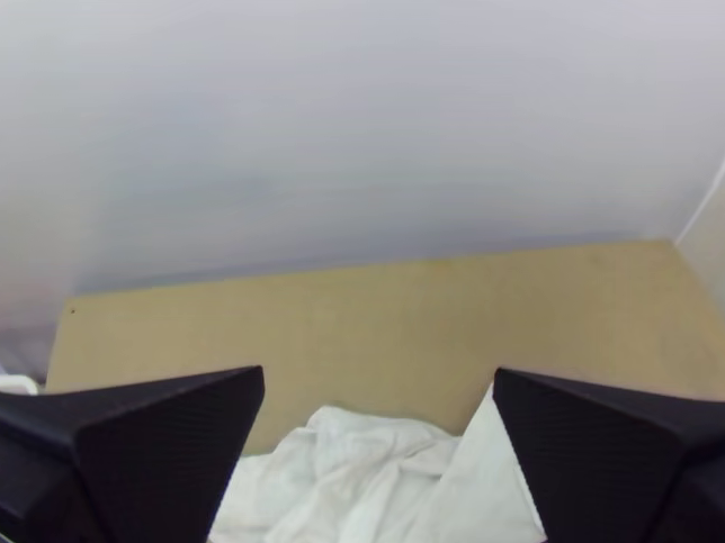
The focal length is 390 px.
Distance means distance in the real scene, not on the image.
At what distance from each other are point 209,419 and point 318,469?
0.316m

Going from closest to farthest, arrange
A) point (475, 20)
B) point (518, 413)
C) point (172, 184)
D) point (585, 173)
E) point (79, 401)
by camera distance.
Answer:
point (79, 401) → point (518, 413) → point (475, 20) → point (172, 184) → point (585, 173)

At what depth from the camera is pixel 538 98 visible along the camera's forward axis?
48.4cm

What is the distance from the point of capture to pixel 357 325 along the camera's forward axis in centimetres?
50.6

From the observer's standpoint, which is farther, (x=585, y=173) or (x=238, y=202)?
(x=585, y=173)

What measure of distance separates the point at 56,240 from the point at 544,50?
760 mm

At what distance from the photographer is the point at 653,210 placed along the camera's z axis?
752 mm

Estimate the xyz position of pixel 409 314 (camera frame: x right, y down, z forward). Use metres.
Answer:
(0.063, 0.058, 0.523)

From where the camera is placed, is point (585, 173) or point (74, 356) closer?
point (74, 356)

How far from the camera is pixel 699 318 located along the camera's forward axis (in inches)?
21.79

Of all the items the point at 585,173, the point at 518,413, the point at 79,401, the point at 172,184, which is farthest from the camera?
the point at 585,173

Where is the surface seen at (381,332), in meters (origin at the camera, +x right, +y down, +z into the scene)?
(0.024, 0.079, 0.500)

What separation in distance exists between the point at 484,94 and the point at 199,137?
376 millimetres

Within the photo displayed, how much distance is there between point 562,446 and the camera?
69 millimetres

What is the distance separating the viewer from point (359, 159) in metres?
0.519

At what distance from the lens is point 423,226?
0.634m

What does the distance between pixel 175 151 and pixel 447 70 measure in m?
0.359

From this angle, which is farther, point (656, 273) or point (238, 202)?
point (656, 273)

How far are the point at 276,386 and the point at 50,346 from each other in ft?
1.987

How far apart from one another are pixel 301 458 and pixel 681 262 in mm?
870

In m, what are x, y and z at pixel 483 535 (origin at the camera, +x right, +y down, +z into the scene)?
(0.124, 0.275, 0.322)

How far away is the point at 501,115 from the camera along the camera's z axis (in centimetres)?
50.0

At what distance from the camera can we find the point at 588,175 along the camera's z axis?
0.616 m
